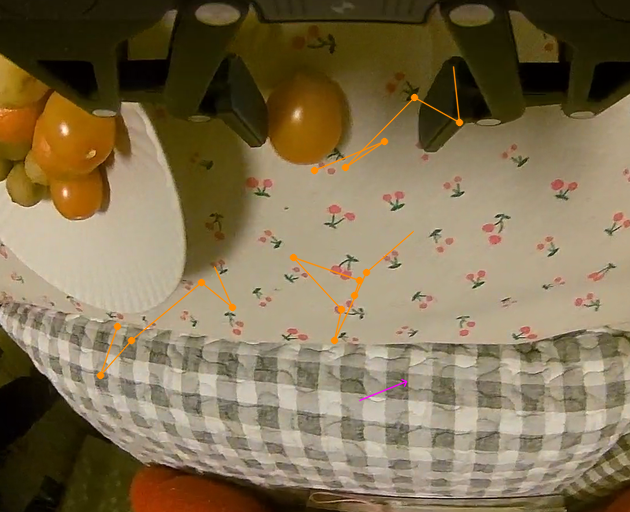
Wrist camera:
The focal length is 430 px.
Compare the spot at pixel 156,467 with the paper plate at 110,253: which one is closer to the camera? the paper plate at 110,253
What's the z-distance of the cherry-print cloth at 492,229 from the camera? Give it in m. 0.207 metres
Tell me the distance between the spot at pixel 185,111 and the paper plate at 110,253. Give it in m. 0.155 metres
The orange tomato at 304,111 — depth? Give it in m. 0.157 metres
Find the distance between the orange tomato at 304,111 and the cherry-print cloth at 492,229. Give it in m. 0.115 metres
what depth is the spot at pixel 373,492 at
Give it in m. 0.343 metres
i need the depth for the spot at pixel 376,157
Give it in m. 0.191 metres
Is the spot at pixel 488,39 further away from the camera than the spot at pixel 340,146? no
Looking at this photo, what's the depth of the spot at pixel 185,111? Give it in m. 0.096 metres
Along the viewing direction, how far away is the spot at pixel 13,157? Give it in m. 0.194 metres
